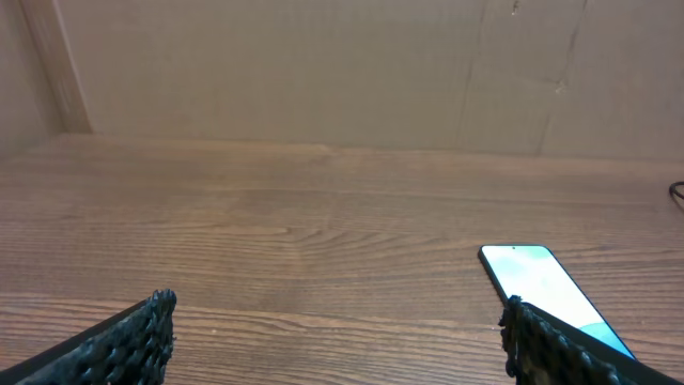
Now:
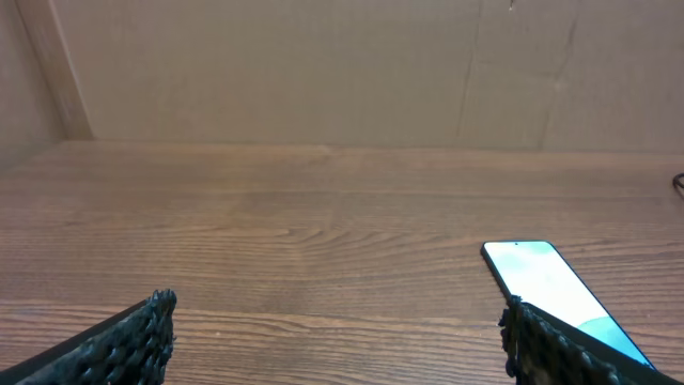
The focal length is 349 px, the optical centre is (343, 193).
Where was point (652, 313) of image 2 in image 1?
[647, 320]
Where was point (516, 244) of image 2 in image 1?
[514, 248]
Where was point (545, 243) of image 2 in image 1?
[542, 248]
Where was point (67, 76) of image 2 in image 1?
[67, 69]
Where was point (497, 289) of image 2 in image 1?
[494, 292]
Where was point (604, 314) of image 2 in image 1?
[599, 320]
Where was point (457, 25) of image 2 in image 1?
[460, 28]
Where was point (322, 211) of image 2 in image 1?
[320, 210]
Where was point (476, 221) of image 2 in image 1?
[474, 225]
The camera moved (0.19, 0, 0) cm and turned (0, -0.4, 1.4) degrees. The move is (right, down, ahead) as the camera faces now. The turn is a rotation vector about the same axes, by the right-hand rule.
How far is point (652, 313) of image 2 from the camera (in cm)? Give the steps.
Match in image 1: (647, 320)
Lens distortion: small
Corrected for the turn = (647, 320) rotated by (0, 0.4, -1.4) degrees = (654, 313)
Disparity in x = 654 - 652 = 2 px, too small to triangulate
Depth ≈ 29.9 cm
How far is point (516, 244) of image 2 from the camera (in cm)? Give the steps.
Match in image 1: (514, 248)
Lens distortion: small
Corrected for the turn = (514, 248) rotated by (0, 0.4, -1.4) degrees = (518, 244)
Disparity in x = 518 - 516 = 2 px, too small to triangulate
Depth ≈ 36.7 cm
